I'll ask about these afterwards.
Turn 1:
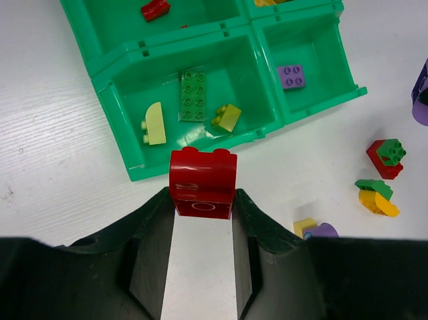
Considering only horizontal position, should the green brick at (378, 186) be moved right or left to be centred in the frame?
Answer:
left
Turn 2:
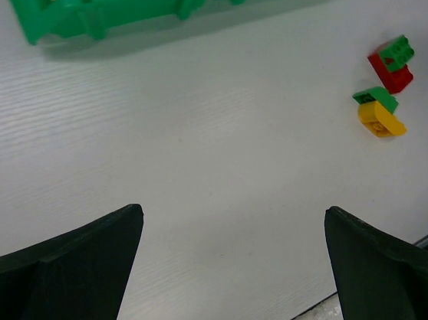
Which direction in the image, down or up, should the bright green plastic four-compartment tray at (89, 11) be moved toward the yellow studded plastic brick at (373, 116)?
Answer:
down
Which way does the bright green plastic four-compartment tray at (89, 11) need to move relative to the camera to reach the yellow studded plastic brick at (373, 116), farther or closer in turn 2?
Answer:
farther
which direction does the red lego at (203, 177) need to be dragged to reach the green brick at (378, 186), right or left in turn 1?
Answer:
right
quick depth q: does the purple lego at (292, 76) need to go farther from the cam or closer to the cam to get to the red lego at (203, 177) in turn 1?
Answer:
closer
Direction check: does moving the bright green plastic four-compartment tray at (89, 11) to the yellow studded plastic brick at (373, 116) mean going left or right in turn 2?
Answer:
right
